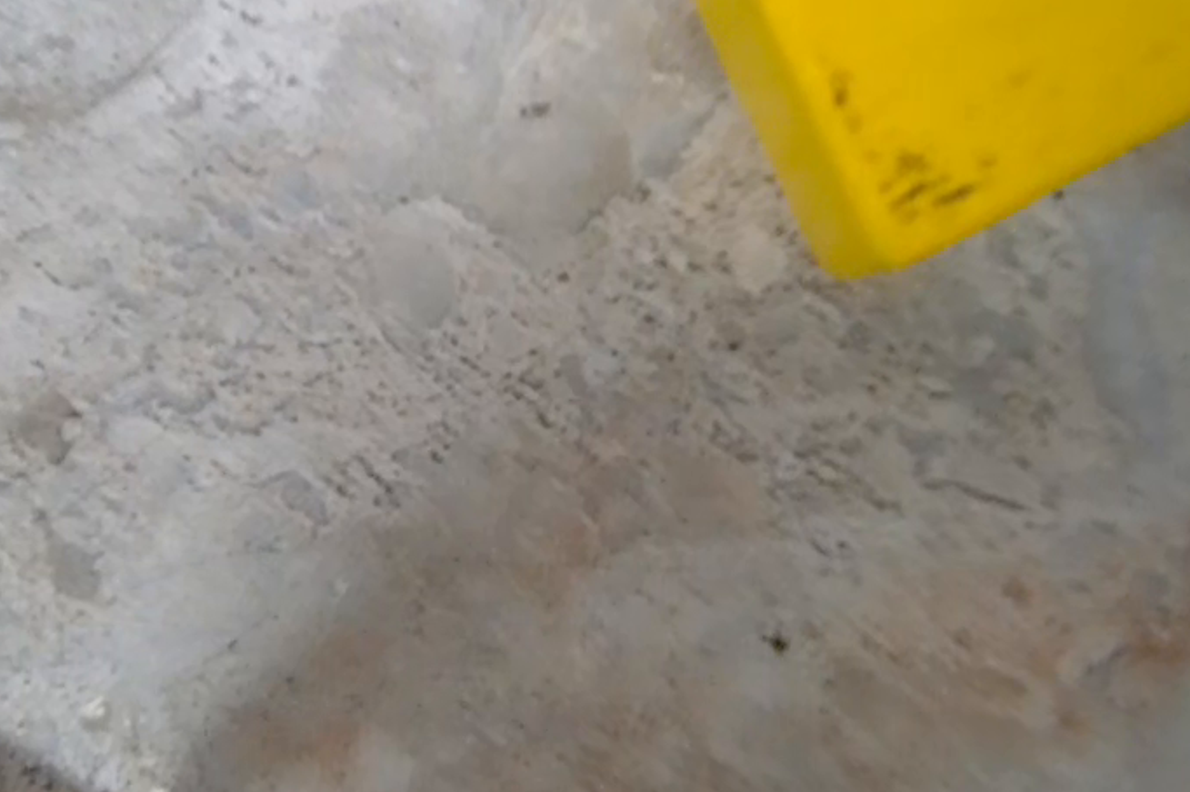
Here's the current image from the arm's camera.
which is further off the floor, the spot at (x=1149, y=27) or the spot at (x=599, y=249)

the spot at (x=1149, y=27)

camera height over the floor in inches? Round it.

4 inches

